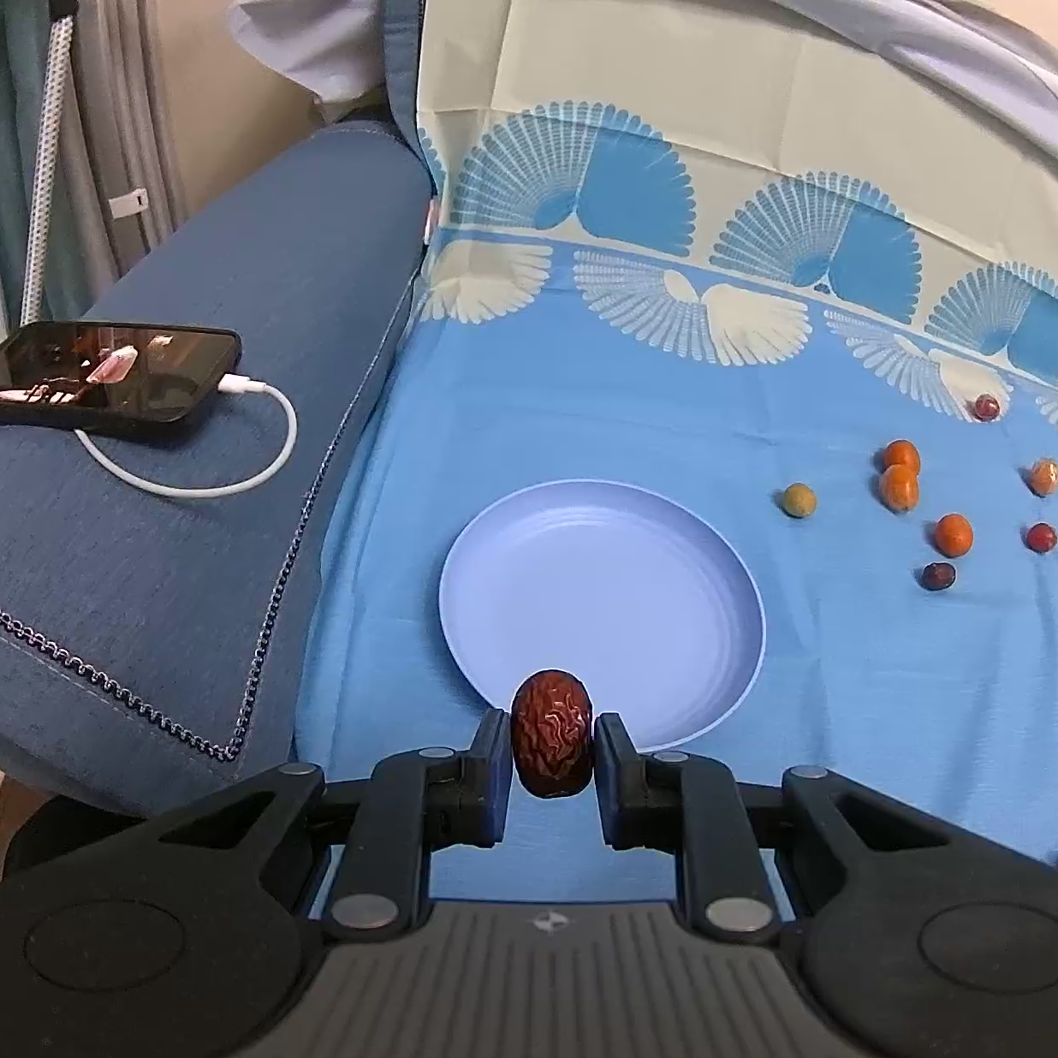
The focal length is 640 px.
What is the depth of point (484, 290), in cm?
63.0
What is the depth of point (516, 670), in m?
0.368
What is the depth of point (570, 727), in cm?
13.4
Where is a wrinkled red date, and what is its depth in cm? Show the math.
Location: (551, 734)
Edge pixels: (550, 669), (553, 798)
Size in pixels = sqrt((553 - 550)^2 + (798 - 669)^2) = 129 px
Real size: about 2.9 cm
Distance = focal length * real size / size in pixels = 640 * 2.9 / 129 = 14.4 cm
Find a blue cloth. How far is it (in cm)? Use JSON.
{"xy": [875, 686], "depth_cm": 38.8}
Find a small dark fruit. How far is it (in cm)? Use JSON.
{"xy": [936, 576], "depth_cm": 44.1}
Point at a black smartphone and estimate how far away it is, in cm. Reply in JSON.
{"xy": [100, 383], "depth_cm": 24.1}
